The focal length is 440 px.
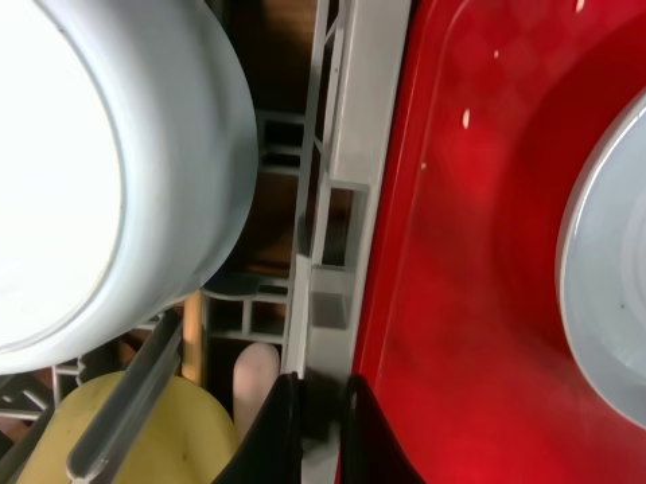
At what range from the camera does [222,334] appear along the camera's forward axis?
186 mm

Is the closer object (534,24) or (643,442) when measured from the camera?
(534,24)

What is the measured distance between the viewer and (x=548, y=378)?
20.6 centimetres

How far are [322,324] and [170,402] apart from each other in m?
0.111

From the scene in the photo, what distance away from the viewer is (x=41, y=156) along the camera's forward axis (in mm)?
83

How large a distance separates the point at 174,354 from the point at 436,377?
0.118 metres

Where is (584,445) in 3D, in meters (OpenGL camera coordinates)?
(0.133, -0.103, -0.218)

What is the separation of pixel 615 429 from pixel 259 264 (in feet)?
0.642

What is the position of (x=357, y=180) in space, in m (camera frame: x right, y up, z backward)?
(0.006, 0.011, -0.077)

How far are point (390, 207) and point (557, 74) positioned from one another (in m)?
0.080

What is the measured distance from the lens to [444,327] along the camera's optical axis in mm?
197

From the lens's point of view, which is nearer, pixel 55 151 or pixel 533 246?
pixel 55 151

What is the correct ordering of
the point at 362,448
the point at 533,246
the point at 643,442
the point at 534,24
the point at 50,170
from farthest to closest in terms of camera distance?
the point at 643,442 > the point at 533,246 > the point at 534,24 > the point at 50,170 > the point at 362,448

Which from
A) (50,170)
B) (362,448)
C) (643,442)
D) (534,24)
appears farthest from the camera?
(643,442)

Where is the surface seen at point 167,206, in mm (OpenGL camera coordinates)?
(-33, 8, -93)

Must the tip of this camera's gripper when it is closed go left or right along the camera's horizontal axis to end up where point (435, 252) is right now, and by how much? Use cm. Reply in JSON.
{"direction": "right", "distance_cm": 4.8}

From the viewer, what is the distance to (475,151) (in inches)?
6.80

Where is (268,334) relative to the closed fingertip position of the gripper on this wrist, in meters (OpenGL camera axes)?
(-0.023, -0.005, -0.091)

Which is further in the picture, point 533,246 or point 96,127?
point 533,246

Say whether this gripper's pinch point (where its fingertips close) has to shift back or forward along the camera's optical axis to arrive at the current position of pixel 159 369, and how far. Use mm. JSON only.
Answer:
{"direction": "forward", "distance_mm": 65}

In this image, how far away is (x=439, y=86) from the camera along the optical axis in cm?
16.5

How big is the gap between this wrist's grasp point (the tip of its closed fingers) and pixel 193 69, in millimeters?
81

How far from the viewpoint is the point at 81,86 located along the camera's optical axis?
7.9 cm

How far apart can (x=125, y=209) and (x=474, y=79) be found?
13.5 centimetres

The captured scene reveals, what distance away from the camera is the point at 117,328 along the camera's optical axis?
104mm

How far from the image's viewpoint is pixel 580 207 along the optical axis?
0.526ft

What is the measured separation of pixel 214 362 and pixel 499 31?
175mm
